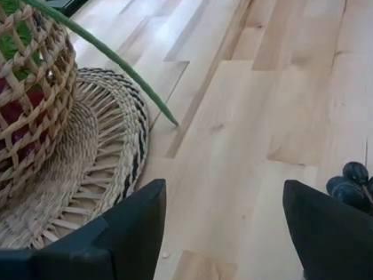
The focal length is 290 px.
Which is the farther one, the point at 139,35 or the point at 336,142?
the point at 139,35

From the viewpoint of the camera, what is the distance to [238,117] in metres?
0.301

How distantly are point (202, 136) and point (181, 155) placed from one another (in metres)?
0.029

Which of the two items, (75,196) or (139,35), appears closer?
(75,196)

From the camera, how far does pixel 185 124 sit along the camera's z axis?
12.51 inches

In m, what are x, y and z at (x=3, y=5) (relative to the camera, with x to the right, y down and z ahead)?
(-0.145, -0.107, 0.235)

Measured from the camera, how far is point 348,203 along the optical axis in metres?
0.185

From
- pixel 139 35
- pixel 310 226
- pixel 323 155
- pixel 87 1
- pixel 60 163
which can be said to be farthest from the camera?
pixel 87 1

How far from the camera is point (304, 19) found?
0.385m

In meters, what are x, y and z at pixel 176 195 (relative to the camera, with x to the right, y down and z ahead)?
(-0.009, 0.050, 0.259)

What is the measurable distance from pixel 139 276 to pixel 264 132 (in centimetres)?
22.5

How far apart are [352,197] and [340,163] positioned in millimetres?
55

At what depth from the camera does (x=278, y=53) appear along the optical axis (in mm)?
352

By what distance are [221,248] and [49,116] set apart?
0.649 feet

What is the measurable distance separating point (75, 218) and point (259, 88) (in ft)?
0.761

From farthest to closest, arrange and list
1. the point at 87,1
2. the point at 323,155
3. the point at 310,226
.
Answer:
the point at 87,1 → the point at 323,155 → the point at 310,226

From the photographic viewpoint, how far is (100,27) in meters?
0.569

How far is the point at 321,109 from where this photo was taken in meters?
0.276

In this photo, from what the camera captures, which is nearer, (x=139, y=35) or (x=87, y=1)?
(x=139, y=35)

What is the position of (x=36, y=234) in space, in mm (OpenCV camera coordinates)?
(-139, 87, 270)

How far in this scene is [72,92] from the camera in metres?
0.332

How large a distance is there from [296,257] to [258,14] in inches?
14.01

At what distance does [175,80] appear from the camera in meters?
0.379
